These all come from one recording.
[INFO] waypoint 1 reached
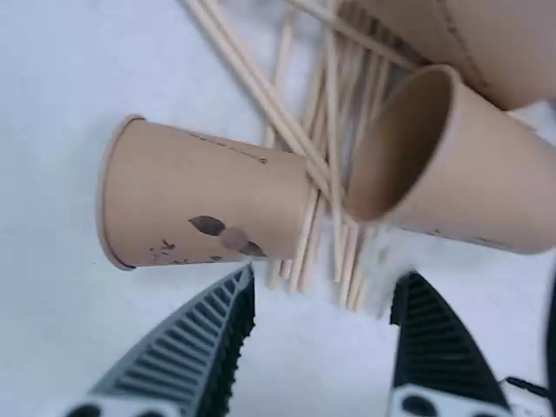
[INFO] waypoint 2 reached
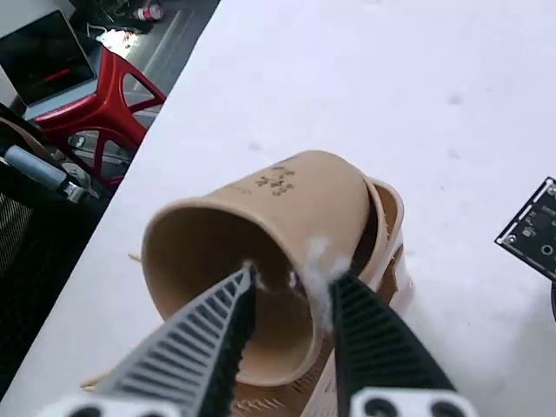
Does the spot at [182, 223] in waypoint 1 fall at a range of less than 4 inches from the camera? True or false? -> false
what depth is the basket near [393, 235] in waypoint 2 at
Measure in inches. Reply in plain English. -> That's 7.4 inches.
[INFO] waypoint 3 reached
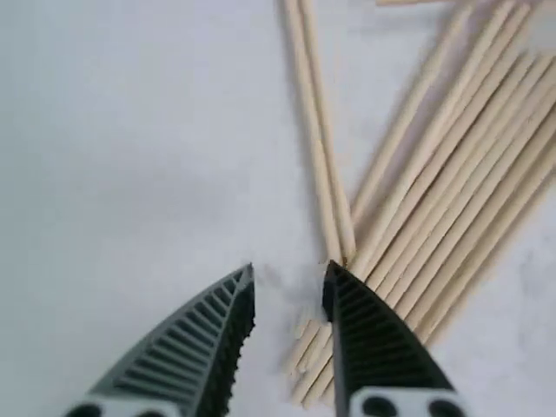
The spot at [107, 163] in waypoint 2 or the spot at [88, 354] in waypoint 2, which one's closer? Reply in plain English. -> Should be the spot at [88, 354] in waypoint 2.
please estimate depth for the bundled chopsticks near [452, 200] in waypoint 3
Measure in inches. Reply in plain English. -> Estimated at 6.8 inches.
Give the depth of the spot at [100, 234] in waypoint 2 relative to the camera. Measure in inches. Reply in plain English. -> About 18.6 inches from the camera.
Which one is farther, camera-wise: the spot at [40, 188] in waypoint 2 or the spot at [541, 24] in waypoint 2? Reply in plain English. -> That would be the spot at [40, 188] in waypoint 2.
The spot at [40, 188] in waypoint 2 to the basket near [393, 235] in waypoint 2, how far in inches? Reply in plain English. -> Roughly 25.1 inches.
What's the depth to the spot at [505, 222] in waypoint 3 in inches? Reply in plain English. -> It's about 6.8 inches away.
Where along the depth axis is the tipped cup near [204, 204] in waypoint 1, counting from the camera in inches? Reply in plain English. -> The depth is 6.8 inches.
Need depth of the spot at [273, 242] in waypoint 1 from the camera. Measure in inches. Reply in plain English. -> About 7.1 inches from the camera.
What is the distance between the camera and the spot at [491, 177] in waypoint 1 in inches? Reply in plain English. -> Its depth is about 6.0 inches.
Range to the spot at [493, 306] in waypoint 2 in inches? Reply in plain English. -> Somewhere near 11.9 inches.
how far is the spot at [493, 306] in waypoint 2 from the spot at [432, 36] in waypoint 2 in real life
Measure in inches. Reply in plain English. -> About 11.3 inches, straight-line.
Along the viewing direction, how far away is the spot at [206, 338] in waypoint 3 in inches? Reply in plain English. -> The spot at [206, 338] in waypoint 3 sits about 3.8 inches away.
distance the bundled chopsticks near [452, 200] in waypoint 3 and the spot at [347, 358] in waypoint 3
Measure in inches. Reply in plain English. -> Roughly 4.3 inches.
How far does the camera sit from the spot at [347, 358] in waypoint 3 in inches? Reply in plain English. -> Depth: 3.6 inches.
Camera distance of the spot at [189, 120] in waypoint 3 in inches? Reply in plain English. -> 6.7 inches.
